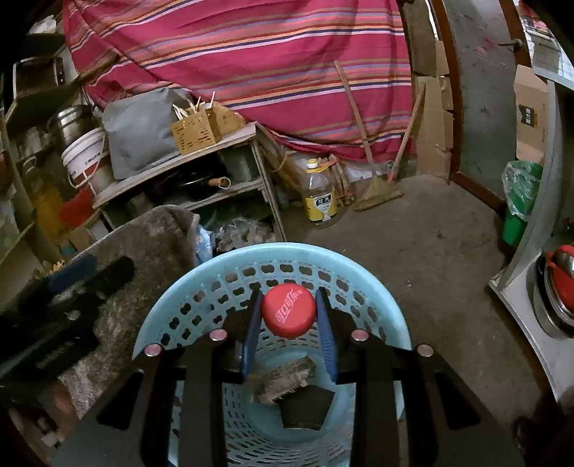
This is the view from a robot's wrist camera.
Query: how far pixel column 418, row 155 from pixel column 302, row 416
(in mm)
Result: 1547
Query: Farther one, pixel column 302, row 416 or pixel column 306, row 178?
Result: pixel column 306, row 178
Query: Quick one: pixel column 418, row 155 or pixel column 273, row 120, which is farther out from the camera?
Result: pixel column 418, row 155
Query: Say which is more distant from the camera: pixel column 386, row 166 or pixel column 358, row 364.
Result: pixel column 386, row 166
Query: How far is it from pixel column 307, row 58 over to pixel column 358, row 364 in mm?
Result: 1216
Query: Report the depth value at pixel column 307, row 58. (in mm)
Result: 844
